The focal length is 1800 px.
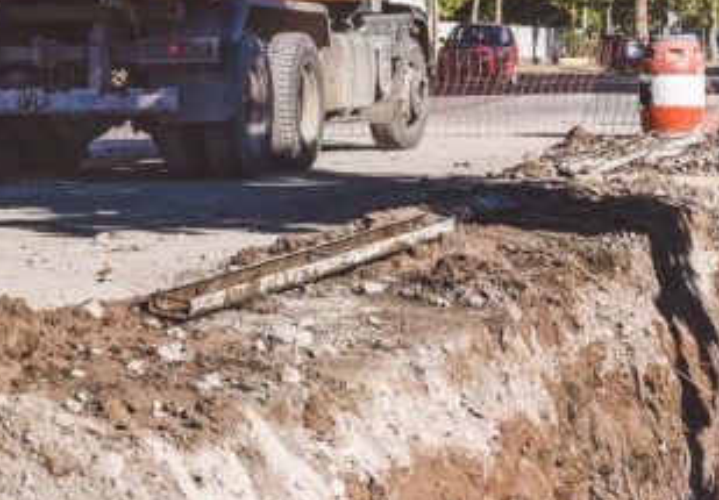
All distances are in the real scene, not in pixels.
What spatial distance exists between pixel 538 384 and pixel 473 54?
126ft

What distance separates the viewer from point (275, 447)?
512 cm

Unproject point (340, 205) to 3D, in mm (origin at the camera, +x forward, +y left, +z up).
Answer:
(12264, 127, 301)

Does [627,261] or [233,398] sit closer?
[233,398]

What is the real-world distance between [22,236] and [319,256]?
9.93ft

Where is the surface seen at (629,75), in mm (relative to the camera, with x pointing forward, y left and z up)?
(56138, -8402, 5435)

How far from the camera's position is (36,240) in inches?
405

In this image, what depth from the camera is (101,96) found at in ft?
46.9

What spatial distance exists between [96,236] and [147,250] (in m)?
0.77

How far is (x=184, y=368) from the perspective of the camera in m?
5.71

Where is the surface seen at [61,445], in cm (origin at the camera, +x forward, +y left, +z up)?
(456, 75, -49)

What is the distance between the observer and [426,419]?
6.13m

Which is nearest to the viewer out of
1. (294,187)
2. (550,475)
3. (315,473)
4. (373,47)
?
(315,473)

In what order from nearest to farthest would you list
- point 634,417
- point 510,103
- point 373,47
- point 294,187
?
point 634,417
point 294,187
point 373,47
point 510,103

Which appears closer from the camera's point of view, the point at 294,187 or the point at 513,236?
the point at 513,236

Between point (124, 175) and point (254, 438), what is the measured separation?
10.8 metres

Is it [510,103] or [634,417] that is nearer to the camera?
[634,417]

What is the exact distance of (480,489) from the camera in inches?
241

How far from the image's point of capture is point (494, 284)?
7.94 m

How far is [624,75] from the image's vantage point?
57291 millimetres

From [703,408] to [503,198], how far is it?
2.29m

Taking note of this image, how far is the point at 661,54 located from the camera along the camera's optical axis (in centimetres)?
1743

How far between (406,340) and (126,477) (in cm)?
226
